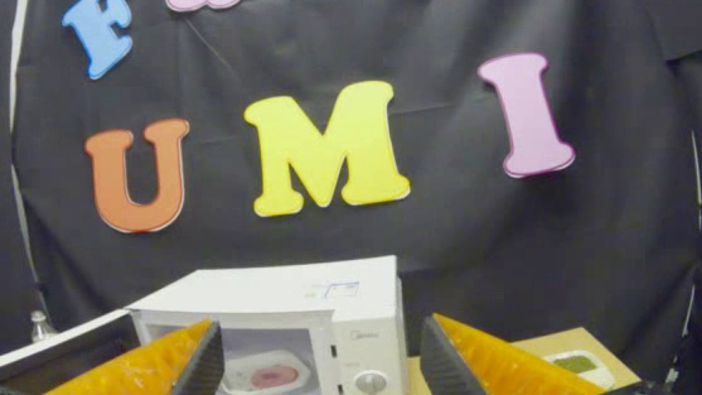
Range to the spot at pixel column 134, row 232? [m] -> The spot at pixel column 134, row 232 sits about 0.880 metres away.
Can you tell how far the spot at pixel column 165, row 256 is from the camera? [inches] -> Somewhere near 34.5 inches.
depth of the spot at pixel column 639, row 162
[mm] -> Approximately 777 millimetres.
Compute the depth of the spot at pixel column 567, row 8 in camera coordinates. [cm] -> Close to 76.7 centimetres.
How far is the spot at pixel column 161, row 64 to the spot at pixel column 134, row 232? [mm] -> ~483 millimetres
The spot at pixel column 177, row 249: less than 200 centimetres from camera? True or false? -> true
